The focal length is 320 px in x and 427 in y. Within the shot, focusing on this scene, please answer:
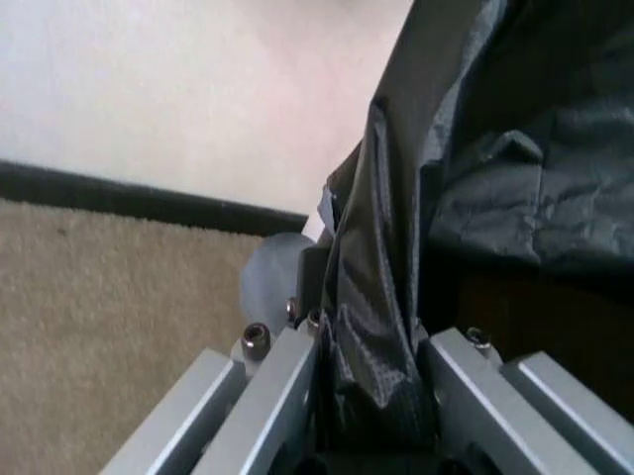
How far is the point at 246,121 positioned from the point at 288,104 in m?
0.058

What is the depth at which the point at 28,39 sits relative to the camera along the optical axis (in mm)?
303

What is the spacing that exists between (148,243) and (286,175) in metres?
0.219

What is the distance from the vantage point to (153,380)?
399 millimetres

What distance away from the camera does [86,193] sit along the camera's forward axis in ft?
1.415

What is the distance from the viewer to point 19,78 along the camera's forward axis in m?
0.323

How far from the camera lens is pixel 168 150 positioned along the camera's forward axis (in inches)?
16.62

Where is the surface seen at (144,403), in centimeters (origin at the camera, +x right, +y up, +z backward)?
(-20.4, -14.7, -38.2)

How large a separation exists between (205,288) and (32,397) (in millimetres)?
213

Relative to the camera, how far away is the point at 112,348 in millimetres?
394

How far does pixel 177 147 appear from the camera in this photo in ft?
1.385

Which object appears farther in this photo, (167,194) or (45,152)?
(167,194)

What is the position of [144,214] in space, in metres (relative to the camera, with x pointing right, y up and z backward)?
(-0.253, 0.029, -0.474)

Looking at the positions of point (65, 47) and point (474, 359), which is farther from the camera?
point (65, 47)

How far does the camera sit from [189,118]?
0.398 metres

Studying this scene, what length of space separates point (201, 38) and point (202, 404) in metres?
0.342

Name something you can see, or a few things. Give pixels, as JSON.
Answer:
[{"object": "garbage bag", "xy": [376, 376]}]
